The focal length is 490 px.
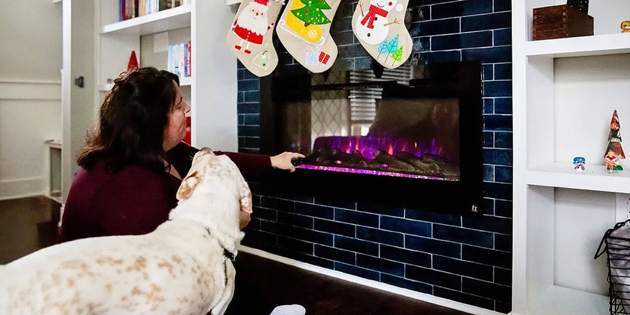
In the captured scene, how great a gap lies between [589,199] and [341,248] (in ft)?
3.85

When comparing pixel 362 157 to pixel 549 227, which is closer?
pixel 549 227

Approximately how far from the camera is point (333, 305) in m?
2.20

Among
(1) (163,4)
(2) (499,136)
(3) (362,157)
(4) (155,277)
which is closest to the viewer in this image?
(4) (155,277)

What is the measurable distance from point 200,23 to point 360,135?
1.16 meters

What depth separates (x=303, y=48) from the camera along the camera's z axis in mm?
2436

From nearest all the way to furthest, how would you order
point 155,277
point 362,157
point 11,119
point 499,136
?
point 155,277 → point 499,136 → point 362,157 → point 11,119

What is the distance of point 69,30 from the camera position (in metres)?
3.66

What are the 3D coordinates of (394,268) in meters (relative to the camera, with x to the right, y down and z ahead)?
(0.39, 0.54, 2.37)

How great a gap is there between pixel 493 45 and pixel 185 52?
1861mm

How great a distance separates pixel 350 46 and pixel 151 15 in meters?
1.45

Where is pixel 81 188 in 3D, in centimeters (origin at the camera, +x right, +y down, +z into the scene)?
(-73, 10, 152)

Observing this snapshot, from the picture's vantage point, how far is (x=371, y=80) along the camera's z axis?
2398 mm

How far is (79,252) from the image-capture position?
1.10 m

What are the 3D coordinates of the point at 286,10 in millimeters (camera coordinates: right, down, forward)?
(-144, -739, 2465)

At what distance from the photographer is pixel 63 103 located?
3799mm

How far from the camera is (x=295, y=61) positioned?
2.76 meters

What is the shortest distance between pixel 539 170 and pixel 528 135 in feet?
0.46

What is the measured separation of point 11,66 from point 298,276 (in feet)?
11.5

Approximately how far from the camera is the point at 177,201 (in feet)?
5.09

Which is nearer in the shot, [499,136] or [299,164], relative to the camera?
[499,136]

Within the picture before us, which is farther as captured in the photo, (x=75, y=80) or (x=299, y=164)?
(x=75, y=80)

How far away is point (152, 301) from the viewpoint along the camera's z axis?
3.74 ft
